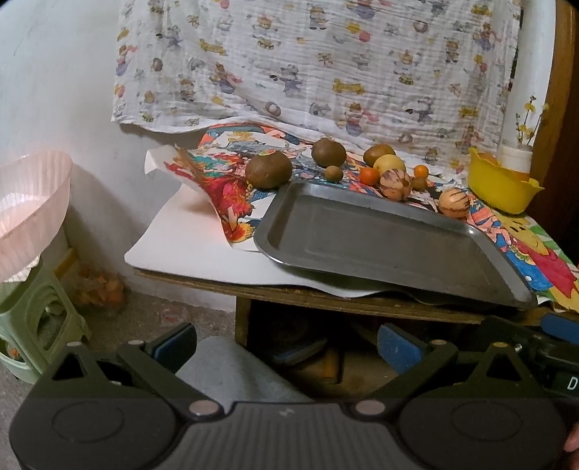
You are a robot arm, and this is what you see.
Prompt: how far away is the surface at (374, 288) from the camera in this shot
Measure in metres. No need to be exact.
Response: Approx. 0.23 m

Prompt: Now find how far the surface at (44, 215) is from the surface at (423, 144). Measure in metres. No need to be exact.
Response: Approx. 0.89 m

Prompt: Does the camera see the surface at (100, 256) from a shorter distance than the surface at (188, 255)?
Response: No

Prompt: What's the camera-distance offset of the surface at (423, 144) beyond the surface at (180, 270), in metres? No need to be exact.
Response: Approx. 0.39 m

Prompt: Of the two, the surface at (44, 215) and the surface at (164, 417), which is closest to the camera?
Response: The surface at (164, 417)

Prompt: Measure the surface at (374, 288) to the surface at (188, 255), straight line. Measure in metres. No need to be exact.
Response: Approx. 0.16 m

